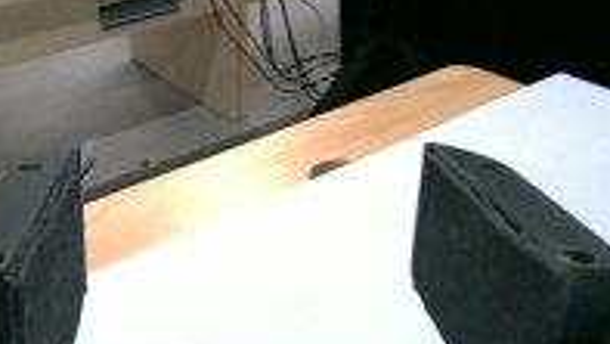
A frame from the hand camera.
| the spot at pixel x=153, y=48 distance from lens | 80.3 inches |
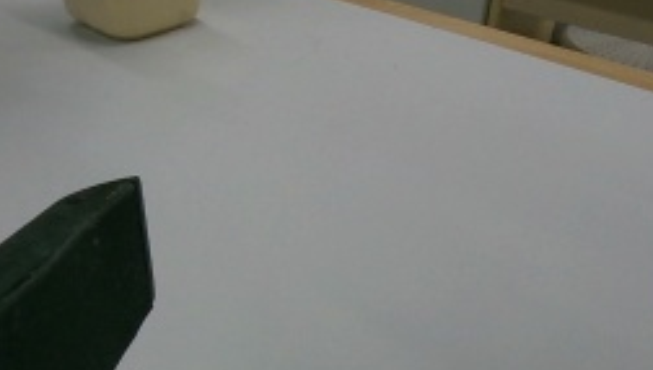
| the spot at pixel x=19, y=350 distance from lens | 2.6 inches |
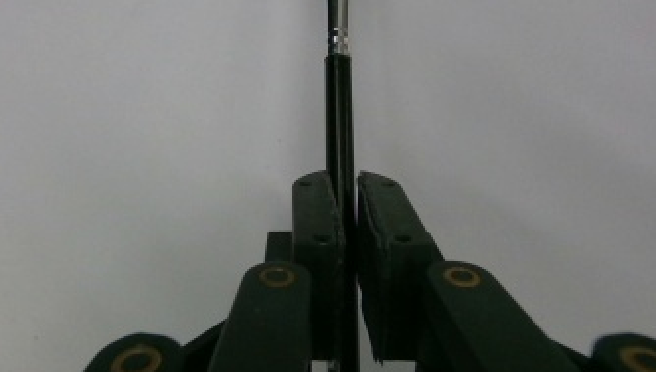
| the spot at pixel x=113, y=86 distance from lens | 5.5 inches |
